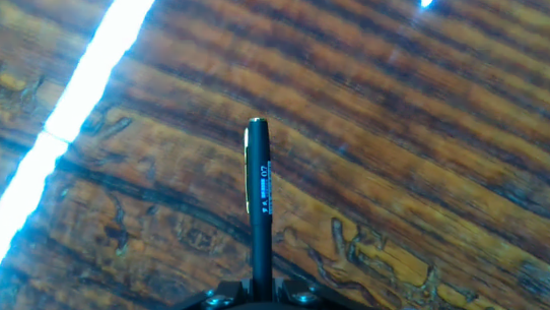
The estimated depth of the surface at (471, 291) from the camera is thirty-four centimetres.
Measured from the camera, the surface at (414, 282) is thirty-four centimetres away.
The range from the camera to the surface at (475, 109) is thirty-three centimetres.
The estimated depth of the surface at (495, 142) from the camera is thirty-three centimetres.
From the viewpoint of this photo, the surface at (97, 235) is thirty-six centimetres away.
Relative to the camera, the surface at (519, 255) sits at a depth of thirty-three centimetres.
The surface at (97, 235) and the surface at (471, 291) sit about twenty-nine centimetres from each other.
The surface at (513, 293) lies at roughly thirty-four centimetres from the camera.
